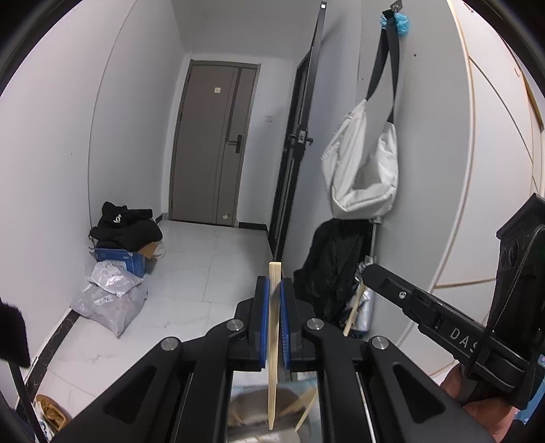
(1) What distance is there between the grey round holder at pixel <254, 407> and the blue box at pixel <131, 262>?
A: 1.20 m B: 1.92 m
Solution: A: 1.20 m
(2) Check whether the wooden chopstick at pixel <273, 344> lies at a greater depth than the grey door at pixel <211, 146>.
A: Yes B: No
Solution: B: No
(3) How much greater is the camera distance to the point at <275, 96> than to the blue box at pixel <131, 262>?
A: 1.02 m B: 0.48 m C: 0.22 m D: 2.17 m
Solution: A: 1.02 m
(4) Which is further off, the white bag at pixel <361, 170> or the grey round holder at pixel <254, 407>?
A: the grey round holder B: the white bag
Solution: B: the white bag
